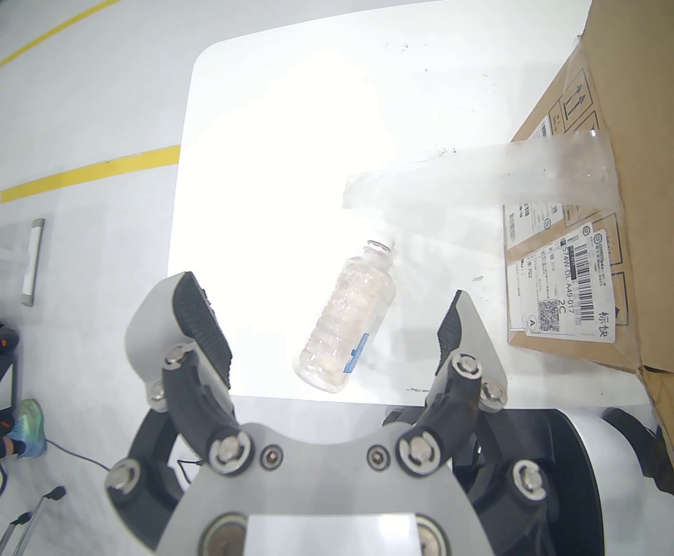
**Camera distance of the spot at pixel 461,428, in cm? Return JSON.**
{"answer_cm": 6.7}

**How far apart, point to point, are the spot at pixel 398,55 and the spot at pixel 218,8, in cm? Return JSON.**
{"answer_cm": 161.6}

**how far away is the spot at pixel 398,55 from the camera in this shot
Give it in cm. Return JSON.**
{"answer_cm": 35.8}

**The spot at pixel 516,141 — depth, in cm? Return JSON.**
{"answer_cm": 29.4}

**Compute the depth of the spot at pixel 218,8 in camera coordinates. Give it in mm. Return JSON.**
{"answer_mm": 1253}

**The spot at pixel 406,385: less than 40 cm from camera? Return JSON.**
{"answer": true}

